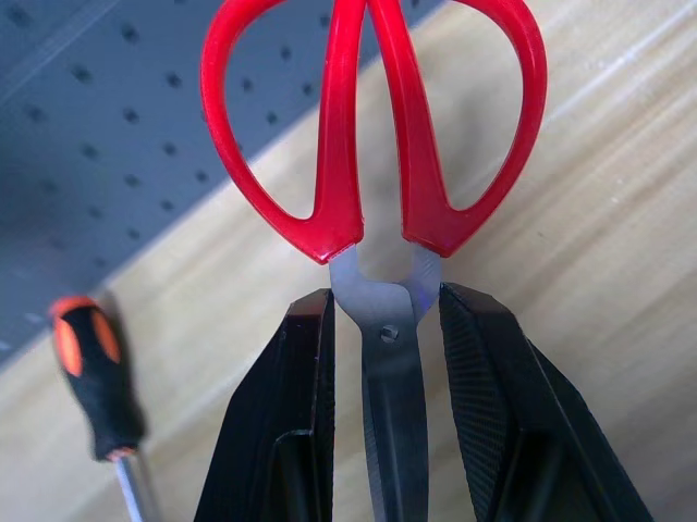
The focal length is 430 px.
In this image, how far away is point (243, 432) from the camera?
62 mm

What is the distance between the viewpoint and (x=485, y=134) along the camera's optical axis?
19.8 centimetres

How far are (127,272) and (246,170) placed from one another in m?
0.186

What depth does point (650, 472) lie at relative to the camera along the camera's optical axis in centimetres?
13.0

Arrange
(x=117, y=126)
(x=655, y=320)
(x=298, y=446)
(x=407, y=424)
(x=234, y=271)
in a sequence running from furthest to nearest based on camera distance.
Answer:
1. (x=234, y=271)
2. (x=117, y=126)
3. (x=655, y=320)
4. (x=407, y=424)
5. (x=298, y=446)

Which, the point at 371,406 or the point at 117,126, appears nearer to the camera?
the point at 371,406

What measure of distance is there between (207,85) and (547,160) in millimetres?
145

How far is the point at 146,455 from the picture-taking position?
0.198 meters

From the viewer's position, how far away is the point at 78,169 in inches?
7.58

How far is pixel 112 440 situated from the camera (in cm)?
19.1

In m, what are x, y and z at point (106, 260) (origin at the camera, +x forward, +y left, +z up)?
(0.233, 0.133, 0.001)

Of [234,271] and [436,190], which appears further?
[234,271]

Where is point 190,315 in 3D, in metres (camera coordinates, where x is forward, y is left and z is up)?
(0.220, 0.081, -0.028)

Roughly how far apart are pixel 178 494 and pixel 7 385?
146mm

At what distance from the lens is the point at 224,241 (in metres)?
0.231

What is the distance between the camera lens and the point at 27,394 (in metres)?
0.241

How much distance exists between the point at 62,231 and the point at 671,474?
26.6 centimetres

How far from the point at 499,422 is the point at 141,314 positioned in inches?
8.59

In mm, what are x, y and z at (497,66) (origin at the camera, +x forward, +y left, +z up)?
(209, -74, 97)

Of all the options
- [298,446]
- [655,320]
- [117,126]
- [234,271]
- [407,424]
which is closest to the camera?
[298,446]

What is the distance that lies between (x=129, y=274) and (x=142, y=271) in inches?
0.40

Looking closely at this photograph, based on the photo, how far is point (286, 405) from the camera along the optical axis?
0.065 meters

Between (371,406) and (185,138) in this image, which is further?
(185,138)
